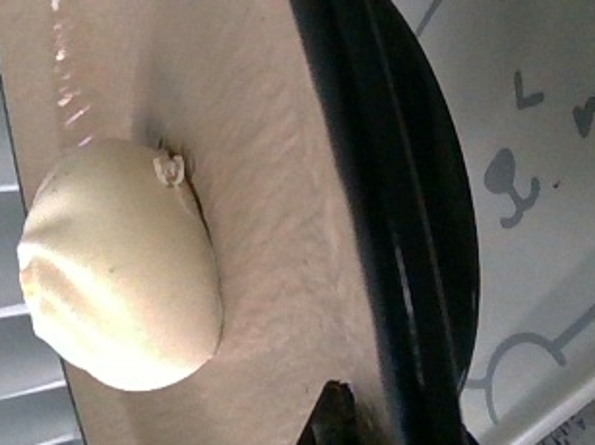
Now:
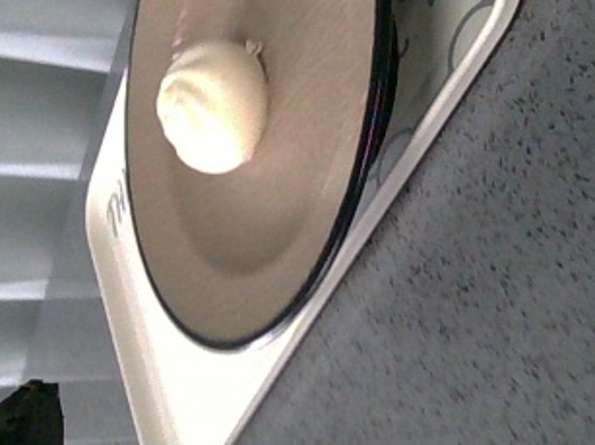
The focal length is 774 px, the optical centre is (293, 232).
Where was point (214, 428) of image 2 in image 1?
out of view
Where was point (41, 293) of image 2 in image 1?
hidden
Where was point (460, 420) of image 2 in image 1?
out of view
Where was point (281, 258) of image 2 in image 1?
out of view
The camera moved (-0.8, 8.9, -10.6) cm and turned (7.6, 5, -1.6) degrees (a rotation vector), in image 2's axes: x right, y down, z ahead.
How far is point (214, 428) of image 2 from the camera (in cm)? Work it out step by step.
Match in image 1: out of view, so can't triangulate
Depth by eye ≈ 42.7 cm
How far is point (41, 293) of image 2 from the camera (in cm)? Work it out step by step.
Match in image 1: hidden, so can't triangulate
Depth by eye ≈ 75.5 cm
